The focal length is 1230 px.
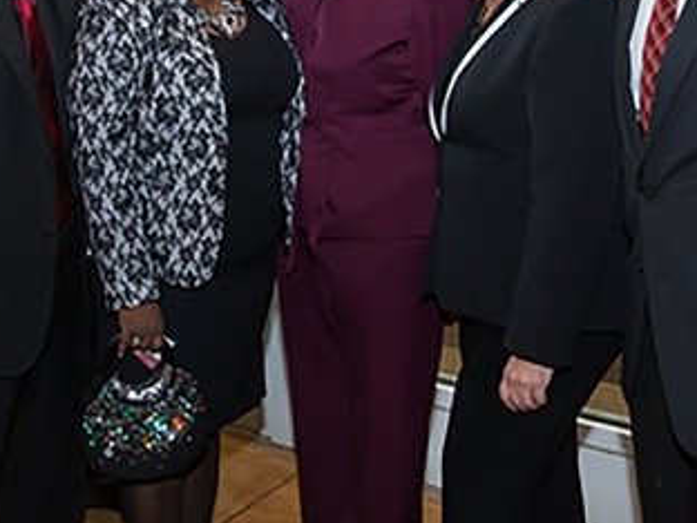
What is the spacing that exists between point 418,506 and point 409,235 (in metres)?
0.60

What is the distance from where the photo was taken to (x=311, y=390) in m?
2.76

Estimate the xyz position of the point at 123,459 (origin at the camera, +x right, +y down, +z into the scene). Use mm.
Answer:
(-434, 381, 2379)

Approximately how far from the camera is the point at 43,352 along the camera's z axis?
2.52 m

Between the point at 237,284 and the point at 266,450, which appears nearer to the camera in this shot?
the point at 237,284

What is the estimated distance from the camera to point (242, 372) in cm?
256

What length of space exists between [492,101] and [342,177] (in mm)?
436

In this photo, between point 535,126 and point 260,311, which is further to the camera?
point 260,311

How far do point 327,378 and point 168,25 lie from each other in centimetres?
87

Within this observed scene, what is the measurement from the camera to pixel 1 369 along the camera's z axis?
2.36 m

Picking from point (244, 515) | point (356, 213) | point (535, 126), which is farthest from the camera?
point (244, 515)

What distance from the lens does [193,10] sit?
7.83ft

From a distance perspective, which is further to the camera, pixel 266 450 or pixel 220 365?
pixel 266 450

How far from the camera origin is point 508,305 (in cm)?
226

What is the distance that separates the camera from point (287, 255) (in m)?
2.71

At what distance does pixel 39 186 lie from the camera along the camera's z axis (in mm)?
2354

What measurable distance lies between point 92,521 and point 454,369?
1130 millimetres

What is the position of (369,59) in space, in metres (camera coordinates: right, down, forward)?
(0.04, -0.41, 2.49)

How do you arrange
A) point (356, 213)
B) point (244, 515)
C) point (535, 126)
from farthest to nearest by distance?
point (244, 515), point (356, 213), point (535, 126)

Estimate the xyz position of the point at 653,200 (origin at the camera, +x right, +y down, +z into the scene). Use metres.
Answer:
(0.47, -0.10, 1.99)

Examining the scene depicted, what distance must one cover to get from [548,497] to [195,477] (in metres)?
0.71

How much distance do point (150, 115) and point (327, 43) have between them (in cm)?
44

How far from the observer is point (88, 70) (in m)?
2.32
